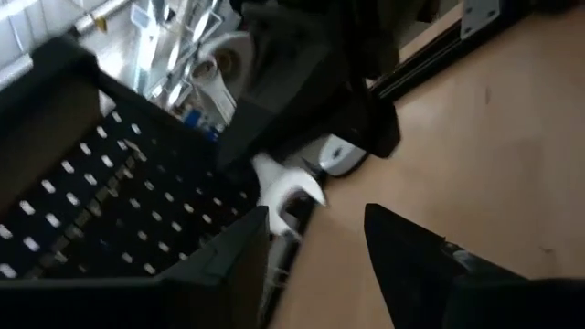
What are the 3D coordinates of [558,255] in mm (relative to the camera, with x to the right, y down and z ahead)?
(169, 57, 187)

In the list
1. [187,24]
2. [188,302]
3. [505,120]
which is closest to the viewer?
[188,302]

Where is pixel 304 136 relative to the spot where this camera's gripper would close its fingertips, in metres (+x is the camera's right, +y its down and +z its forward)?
(-0.005, -0.035, 0.041)

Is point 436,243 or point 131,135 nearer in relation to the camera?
point 436,243

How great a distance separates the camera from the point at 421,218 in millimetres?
304

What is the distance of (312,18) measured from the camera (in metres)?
0.123

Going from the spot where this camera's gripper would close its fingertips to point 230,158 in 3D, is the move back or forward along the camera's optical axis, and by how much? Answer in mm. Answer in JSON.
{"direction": "forward", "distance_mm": 34}

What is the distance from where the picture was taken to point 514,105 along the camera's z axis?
289 millimetres

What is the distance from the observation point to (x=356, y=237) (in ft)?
1.242

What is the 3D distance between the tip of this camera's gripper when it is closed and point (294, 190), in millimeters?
32

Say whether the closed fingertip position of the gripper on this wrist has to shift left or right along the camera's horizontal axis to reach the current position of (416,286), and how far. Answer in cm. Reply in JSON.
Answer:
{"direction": "right", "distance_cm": 2.1}

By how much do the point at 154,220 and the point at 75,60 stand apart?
0.225 meters

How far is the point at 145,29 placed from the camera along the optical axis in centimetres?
408.4

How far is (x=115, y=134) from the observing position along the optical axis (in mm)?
428

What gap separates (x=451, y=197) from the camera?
0.287m

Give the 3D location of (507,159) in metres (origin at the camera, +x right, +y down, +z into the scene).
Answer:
(0.189, -0.007, 0.259)

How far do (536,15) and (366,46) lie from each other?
332 millimetres

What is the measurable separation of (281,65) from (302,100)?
0.025m

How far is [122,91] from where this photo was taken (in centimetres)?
45.3

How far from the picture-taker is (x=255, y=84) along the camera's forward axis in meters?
0.146

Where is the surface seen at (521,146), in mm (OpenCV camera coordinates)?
(198, -18, 255)

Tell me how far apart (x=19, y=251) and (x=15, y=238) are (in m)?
0.016

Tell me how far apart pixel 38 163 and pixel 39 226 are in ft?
0.269

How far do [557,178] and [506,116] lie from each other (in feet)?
0.310

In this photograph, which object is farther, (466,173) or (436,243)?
(466,173)

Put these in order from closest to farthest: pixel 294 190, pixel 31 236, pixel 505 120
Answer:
pixel 294 190 < pixel 505 120 < pixel 31 236

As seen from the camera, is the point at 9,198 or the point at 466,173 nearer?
the point at 466,173
